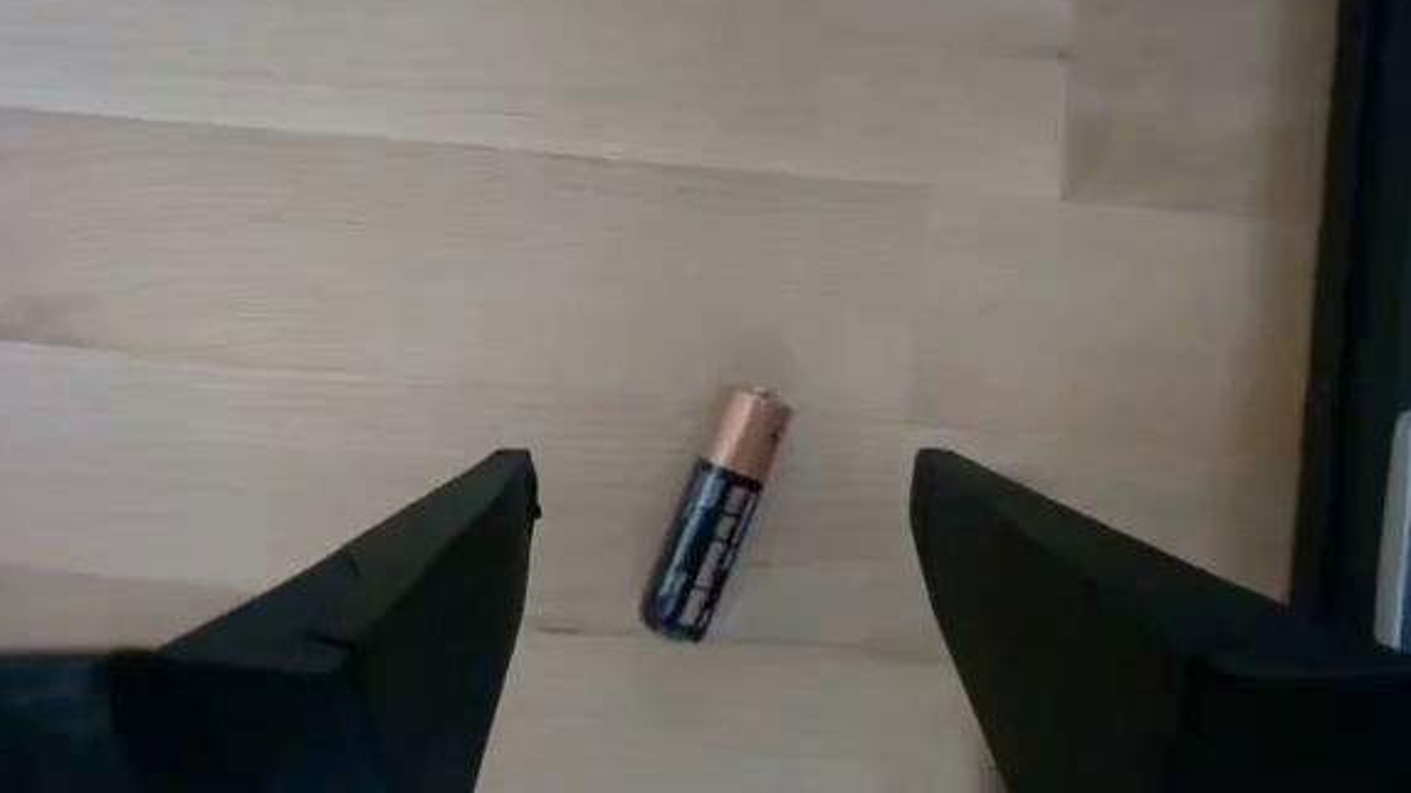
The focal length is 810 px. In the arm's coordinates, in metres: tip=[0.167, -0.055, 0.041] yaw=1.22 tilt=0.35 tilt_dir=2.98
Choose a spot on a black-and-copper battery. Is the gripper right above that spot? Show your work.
Black-and-copper battery: pixel (725, 485)
Where the gripper would land: (729, 437)
Error right in the image: about -0.001 m
Error up in the image: about -0.009 m
Image right, in the arm's axes = (cos(yaw), sin(yaw)) = (cos(1.22), sin(1.22)) = (0.344, 0.939)
Image up, in the arm's axes = (-sin(yaw), cos(yaw)) = (-0.939, 0.344)
Move = error right * image right + error up * image up = -0.001 * (0.344, 0.939) + (-0.009) * (-0.939, 0.344) = (0.008, -0.004) m
Target = tip + move = (0.167, -0.055) + (0.008, -0.004) = (0.175, -0.059) m
Distance to move = sqrt(0.008^2 + (-0.004)^2) = 0.009 m
Lined up (within 0.02 m)? 0.009 < 0.02, so yes
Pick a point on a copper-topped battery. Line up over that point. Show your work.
Copper-topped battery: pixel (757, 413)
Where the gripper would land: (729, 437)
Error right in the image: about 0.006 m
Error up in the image: about 0.005 m
Image right, in the arm's axes = (cos(yaw), sin(yaw)) = (cos(1.22), sin(1.22)) = (0.344, 0.939)
Image up, in the arm's axes = (-sin(yaw), cos(yaw)) = (-0.939, 0.344)
Move = error right * image right + error up * image up = 0.006 * (0.344, 0.939) + 0.005 * (-0.939, 0.344) = (-0.003, 0.007) m
Target = tip + move = (0.167, -0.055) + (-0.003, 0.007) = (0.164, -0.048) m
Distance to move = sqrt((-0.003)^2 + 0.007^2) = 0.008 m
Lined up already (within 0.02 m)? 0.008 < 0.02, so yes
